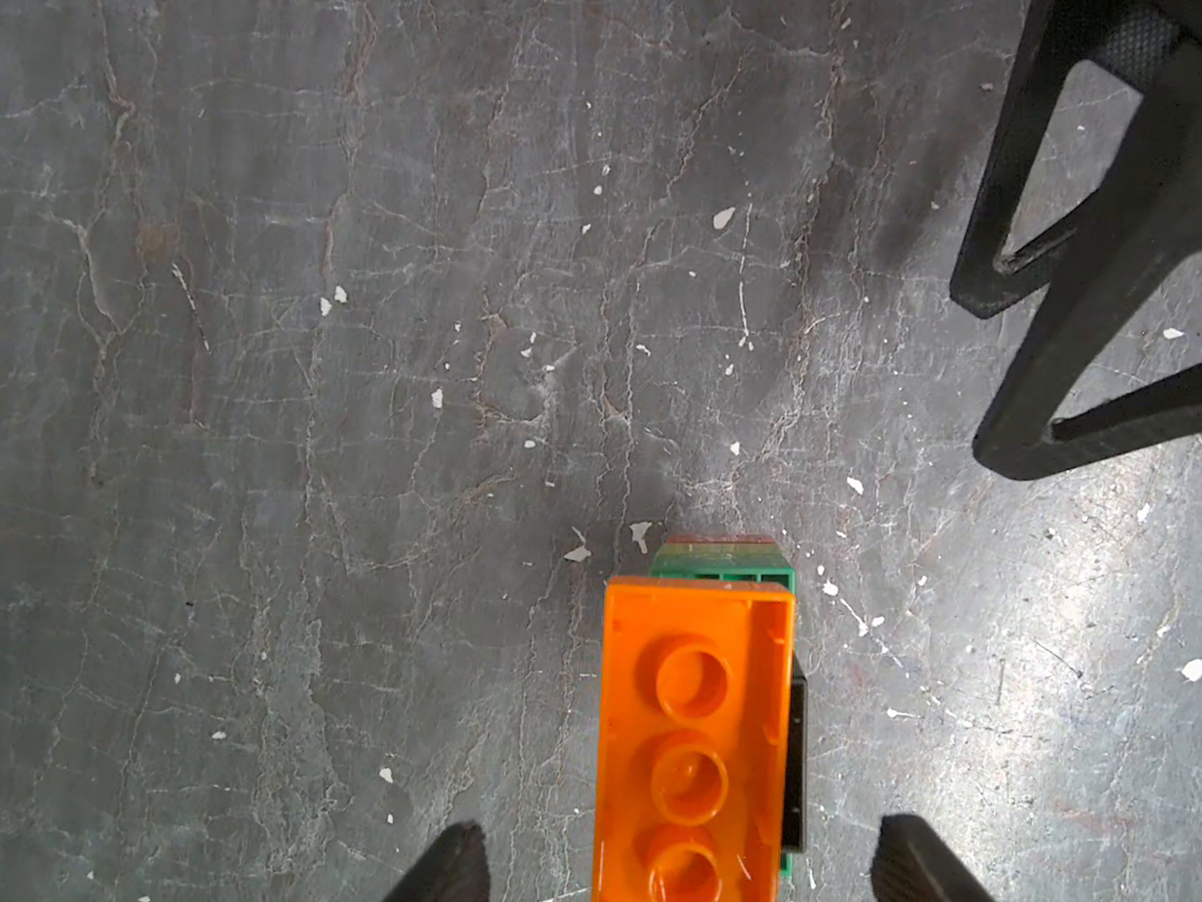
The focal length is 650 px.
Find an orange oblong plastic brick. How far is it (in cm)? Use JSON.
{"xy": [699, 640], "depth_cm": 10.9}
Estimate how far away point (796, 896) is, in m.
0.246
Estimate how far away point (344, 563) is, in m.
0.251
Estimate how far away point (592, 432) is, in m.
0.243
